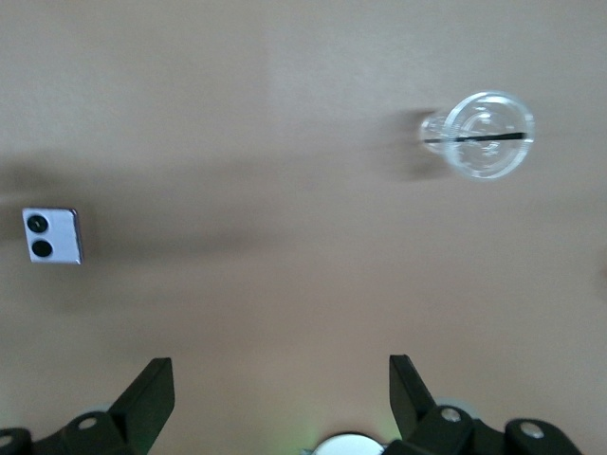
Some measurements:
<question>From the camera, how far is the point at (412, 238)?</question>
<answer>22.8 inches</answer>
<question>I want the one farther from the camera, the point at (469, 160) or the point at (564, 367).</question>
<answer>the point at (564, 367)</answer>
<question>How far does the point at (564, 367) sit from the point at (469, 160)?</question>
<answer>19.4 inches</answer>
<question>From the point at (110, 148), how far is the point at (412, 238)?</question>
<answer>18.7 inches</answer>
